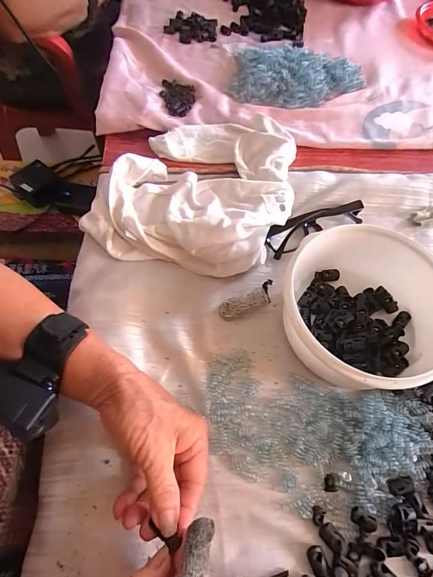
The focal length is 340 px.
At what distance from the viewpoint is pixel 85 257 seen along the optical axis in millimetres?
411

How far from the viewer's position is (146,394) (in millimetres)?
263

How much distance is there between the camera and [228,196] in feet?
1.347

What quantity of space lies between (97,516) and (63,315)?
0.166 metres

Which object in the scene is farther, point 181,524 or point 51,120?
point 51,120

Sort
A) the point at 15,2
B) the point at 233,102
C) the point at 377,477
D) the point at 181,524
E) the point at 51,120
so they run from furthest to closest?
the point at 51,120
the point at 15,2
the point at 233,102
the point at 377,477
the point at 181,524

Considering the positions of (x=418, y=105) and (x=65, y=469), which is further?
(x=418, y=105)

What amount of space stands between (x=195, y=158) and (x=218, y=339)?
0.278 meters

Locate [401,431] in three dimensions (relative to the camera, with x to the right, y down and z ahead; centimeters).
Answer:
(16.6, 12.9, 29.6)

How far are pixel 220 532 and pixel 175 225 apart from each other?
0.962ft

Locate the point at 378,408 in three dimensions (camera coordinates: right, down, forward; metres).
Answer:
(0.151, 0.112, 0.308)

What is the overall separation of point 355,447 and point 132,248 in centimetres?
31.3

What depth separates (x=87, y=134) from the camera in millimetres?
1011

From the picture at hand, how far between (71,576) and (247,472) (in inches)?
6.06

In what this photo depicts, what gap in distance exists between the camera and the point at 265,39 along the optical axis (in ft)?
2.204

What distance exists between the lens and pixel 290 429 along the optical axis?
1.017ft

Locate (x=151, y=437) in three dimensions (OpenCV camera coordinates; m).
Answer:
(-0.047, 0.109, 0.248)

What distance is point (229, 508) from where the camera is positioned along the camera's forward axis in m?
0.286

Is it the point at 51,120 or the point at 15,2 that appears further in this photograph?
the point at 51,120

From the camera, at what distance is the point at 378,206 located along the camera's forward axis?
440 millimetres

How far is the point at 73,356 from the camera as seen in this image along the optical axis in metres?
0.276

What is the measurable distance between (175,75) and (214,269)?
1.296 ft

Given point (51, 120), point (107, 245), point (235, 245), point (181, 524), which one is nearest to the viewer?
point (181, 524)
